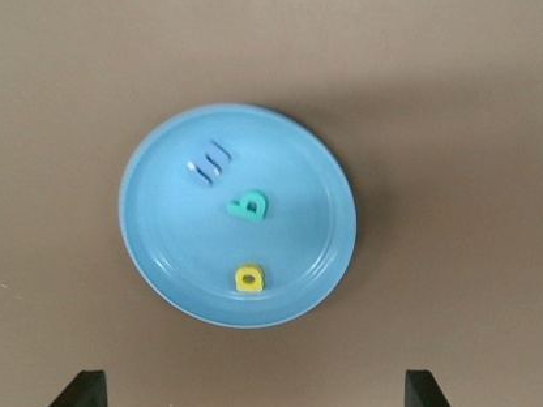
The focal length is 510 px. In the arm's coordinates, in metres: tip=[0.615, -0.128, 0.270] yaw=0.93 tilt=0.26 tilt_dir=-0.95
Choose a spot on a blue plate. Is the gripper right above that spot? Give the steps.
Blue plate: at (169, 251)
Going straight down, the gripper lands at: (303, 159)
Error right in the image ≈ -0.119 m
Error up in the image ≈ -0.084 m
Image right, in the arm's axes = (cos(yaw), sin(yaw)) = (cos(0.93), sin(0.93)) = (0.598, 0.802)
Image up, in the arm's axes = (-sin(yaw), cos(yaw)) = (-0.802, 0.598)
Move = error right × image right + error up × image up = -0.119 × (0.598, 0.802) + (-0.084) × (-0.802, 0.598) = (-0.004, -0.146) m
Goal = tip + move = (0.615, -0.128) + (-0.004, -0.146) = (0.611, -0.274) m
Length of the move = √((-0.004)² + (-0.146)²) = 0.146 m
Lined up (within 0.02 m)? 0.146 ≥ 0.02, so no
